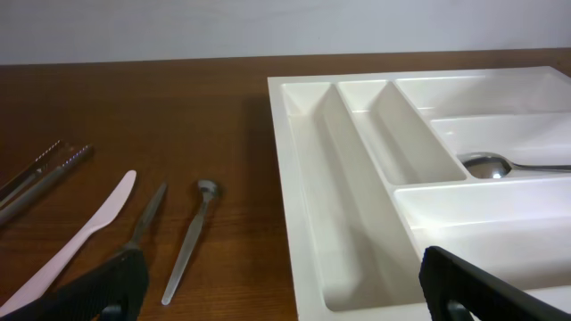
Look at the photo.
### Which one is farther, camera-wise: the point at (236, 248) or the point at (217, 92)?
the point at (217, 92)

### does the point at (182, 65) sit further than 40 centimetres away from the lens
yes

### How far from the camera would you say the point at (193, 176) is (cm)? Round it.
~33 centimetres

